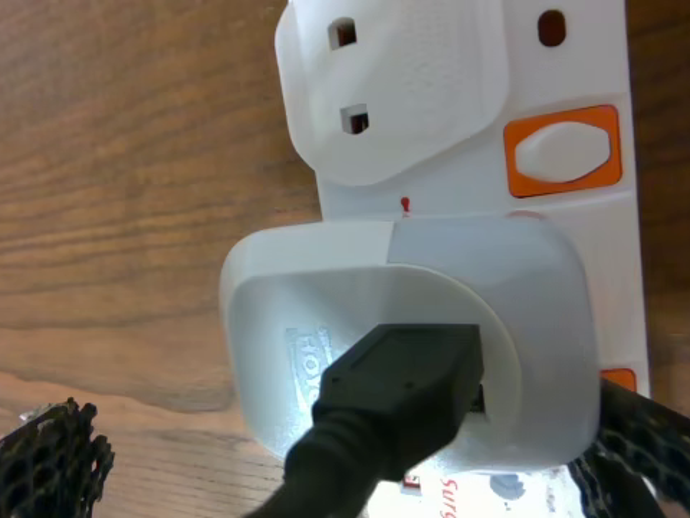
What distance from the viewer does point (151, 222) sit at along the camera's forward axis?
0.165 metres

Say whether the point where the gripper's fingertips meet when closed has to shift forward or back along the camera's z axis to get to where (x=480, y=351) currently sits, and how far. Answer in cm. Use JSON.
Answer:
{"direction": "back", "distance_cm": 2.3}

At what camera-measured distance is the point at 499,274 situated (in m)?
0.073

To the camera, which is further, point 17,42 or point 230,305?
point 17,42

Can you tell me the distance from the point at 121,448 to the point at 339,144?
6.75 inches

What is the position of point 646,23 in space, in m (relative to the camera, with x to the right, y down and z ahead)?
(0.065, -0.051, 0.107)

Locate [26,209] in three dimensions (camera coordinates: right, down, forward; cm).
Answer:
(-13.6, -2.1, 18.7)

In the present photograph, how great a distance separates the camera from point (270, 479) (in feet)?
0.557

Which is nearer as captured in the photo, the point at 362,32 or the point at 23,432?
the point at 23,432

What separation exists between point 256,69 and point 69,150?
8.8 cm

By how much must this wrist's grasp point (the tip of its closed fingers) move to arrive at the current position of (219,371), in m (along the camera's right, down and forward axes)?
(-0.038, 0.007, 0.074)

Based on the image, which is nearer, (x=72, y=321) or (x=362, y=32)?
(x=362, y=32)

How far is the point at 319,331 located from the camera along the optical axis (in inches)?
3.21

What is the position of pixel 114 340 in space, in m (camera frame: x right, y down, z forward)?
(-0.095, 0.033, 0.184)

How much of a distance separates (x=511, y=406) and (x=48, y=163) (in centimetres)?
18.9

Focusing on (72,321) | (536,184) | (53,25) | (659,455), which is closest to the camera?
(659,455)

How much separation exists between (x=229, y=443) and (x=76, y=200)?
0.112 meters

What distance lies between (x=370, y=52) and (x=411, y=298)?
0.055 meters

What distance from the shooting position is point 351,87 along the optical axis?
0.100 m

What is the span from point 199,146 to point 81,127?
5.5cm

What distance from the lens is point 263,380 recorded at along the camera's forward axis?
0.091 meters

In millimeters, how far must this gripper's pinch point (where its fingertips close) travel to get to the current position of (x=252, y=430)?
12

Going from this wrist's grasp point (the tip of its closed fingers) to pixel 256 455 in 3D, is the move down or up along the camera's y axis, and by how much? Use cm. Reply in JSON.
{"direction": "down", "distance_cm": 3.8}

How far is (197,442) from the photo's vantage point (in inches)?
7.05

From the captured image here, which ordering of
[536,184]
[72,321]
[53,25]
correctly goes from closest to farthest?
[536,184]
[53,25]
[72,321]

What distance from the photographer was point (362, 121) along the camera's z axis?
104 mm

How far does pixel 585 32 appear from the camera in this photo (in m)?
0.090
